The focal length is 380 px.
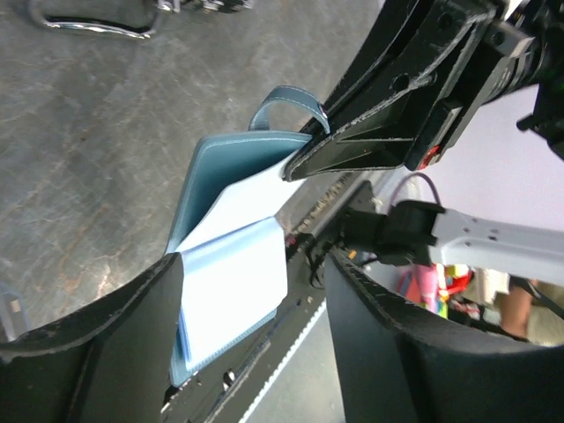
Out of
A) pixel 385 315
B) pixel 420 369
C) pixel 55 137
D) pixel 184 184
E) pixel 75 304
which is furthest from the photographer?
pixel 75 304

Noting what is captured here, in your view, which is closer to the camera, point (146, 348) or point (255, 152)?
point (146, 348)

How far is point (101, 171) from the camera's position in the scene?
304mm

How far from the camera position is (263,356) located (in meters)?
0.490

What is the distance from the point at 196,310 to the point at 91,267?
0.484ft

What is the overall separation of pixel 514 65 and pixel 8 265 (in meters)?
0.353

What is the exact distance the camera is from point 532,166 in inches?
27.98

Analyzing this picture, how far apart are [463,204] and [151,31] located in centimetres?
72.6

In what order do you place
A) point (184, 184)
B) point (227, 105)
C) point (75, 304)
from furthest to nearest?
point (227, 105)
point (75, 304)
point (184, 184)

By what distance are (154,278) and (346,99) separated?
0.156 m

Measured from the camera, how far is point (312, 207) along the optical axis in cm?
55.0

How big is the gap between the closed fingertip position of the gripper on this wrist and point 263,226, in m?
0.095

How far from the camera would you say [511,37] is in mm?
183

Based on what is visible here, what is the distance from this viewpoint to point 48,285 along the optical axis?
279mm

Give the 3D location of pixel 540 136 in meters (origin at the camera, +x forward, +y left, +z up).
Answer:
(0.270, -0.176, 0.051)

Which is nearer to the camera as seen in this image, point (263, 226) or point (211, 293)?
point (211, 293)

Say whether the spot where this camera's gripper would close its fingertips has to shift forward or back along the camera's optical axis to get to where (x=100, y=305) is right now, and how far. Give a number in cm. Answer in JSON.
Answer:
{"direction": "back", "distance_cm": 5.9}

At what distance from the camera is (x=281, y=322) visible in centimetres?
51.4

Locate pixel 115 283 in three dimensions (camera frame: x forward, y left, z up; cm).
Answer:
(32.3, 14.5, -6.3)

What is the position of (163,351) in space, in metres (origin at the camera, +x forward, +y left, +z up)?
(0.111, 0.036, -0.042)

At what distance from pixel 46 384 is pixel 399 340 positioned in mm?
59

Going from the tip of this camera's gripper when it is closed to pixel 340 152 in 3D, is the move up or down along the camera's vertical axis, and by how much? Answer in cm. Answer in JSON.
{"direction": "up", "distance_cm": 5.4}

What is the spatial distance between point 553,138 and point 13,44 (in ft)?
1.218

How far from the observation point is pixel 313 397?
60.7cm

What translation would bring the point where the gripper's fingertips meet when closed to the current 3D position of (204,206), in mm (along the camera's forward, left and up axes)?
(44, 28, 21)

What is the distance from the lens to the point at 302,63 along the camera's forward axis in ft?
1.631
